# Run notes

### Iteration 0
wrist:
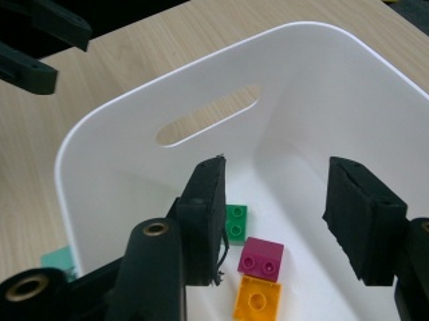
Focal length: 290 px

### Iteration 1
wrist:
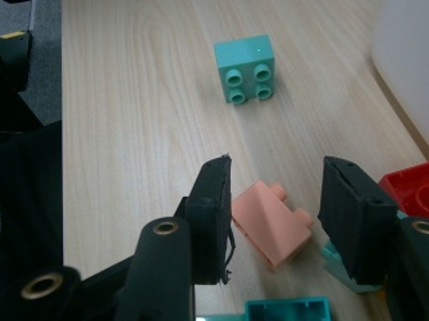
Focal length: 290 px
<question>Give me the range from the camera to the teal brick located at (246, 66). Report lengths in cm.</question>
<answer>15.9 cm</answer>
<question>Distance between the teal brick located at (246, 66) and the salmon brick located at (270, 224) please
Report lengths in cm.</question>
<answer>8.8 cm</answer>
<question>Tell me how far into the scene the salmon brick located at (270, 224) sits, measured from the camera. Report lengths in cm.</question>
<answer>11.7 cm</answer>
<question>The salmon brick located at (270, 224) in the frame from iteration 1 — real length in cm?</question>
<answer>3.2 cm</answer>
